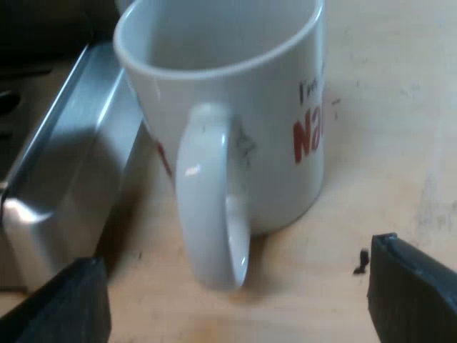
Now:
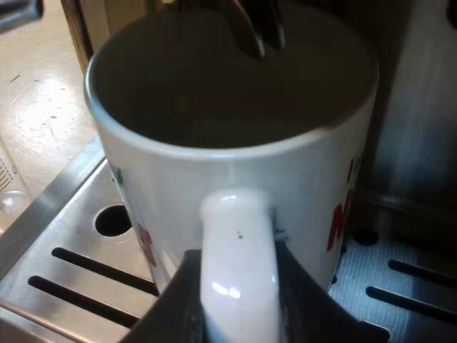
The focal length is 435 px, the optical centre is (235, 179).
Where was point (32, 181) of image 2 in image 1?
out of view
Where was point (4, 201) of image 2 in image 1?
out of view
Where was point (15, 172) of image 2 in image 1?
out of view
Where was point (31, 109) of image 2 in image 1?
out of view
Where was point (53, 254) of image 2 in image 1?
out of view
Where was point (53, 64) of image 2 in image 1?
out of view
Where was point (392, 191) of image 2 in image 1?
out of view
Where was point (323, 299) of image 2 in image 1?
on the gripper
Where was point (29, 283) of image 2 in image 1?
out of view
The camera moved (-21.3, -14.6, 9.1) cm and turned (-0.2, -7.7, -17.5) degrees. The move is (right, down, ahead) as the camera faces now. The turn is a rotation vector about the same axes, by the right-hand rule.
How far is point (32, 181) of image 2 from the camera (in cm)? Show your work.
In image 1: out of view, so can't triangulate
Estimated depth ≈ 30.4 cm
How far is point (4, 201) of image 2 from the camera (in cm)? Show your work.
In image 1: out of view, so can't triangulate
Estimated depth ≈ 25.9 cm
